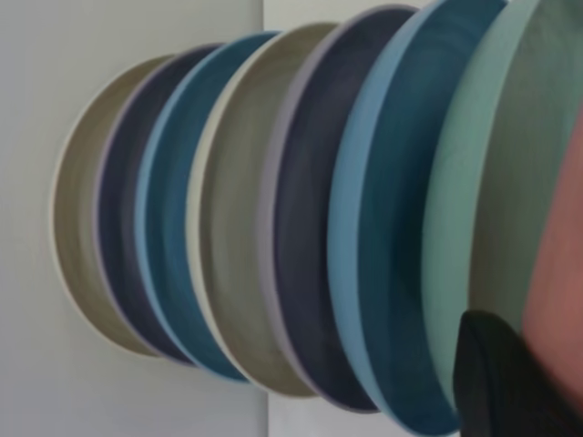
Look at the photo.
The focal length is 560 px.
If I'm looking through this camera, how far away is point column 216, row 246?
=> 9.9 inches.
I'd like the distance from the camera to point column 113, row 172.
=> 11.1 inches.
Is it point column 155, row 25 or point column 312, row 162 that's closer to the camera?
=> Point column 312, row 162.
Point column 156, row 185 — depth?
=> 10.3 inches.
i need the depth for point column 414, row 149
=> 8.9 inches.
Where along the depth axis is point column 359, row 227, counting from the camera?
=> 8.2 inches.
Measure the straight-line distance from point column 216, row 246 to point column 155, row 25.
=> 7.5 inches.
